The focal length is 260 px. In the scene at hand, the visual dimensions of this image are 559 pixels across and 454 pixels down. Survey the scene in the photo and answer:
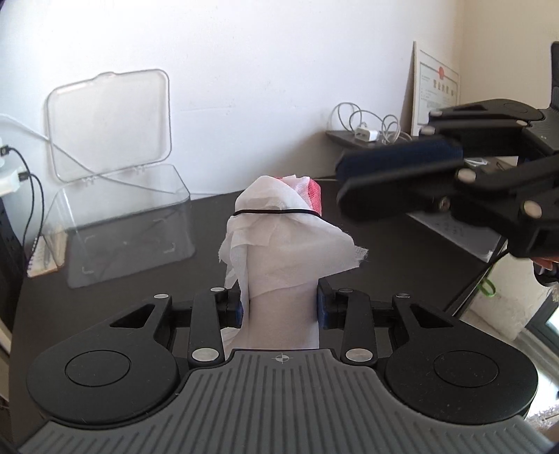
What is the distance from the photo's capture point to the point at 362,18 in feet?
1.723

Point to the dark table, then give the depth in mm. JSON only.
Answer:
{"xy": [384, 251], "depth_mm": 436}

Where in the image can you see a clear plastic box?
[122,224]

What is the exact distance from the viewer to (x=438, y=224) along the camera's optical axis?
20.81 inches

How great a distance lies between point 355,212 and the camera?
98 millimetres

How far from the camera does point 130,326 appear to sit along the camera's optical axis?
76mm

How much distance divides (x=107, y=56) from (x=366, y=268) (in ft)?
1.901

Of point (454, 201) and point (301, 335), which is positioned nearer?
point (454, 201)

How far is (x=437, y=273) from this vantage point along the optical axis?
388mm

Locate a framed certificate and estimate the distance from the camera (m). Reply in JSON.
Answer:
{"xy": [436, 94], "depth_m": 0.803}

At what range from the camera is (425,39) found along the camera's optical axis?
26.32 inches

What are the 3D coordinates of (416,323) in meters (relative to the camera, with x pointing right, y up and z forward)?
(0.044, -0.035, 0.073)

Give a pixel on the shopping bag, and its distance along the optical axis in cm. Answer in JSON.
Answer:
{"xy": [279, 244], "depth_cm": 11.9}

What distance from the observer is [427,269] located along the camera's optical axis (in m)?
0.398

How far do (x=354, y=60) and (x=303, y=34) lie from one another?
0.570 feet

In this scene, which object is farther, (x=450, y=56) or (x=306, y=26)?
(x=450, y=56)

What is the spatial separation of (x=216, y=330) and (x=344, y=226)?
0.447 m

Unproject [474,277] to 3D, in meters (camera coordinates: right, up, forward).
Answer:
(0.352, -0.111, 0.378)

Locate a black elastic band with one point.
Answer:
(276, 211)

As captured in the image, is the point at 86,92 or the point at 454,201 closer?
the point at 454,201

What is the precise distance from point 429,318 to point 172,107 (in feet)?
1.653

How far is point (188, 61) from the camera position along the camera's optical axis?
399 mm
